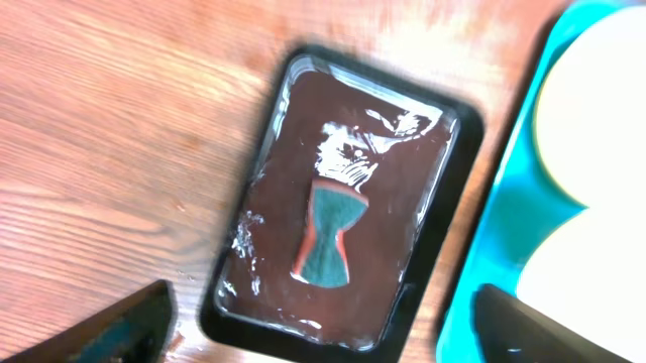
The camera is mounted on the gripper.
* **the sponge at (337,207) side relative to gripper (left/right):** right
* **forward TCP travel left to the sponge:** 205 mm
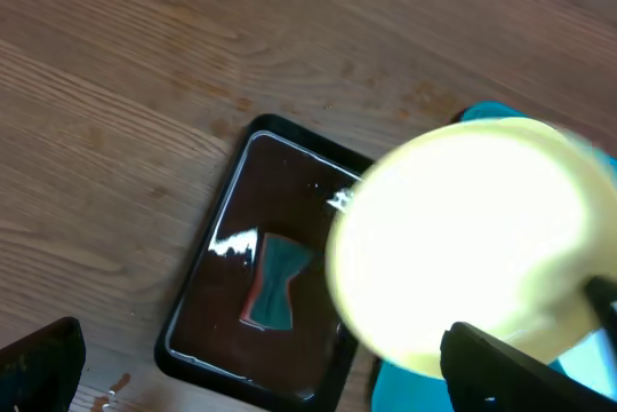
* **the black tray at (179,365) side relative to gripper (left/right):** left
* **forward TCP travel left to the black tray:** 192 mm
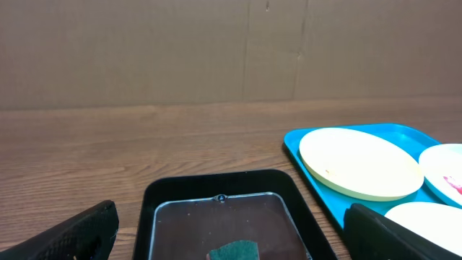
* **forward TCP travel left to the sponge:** 87 mm
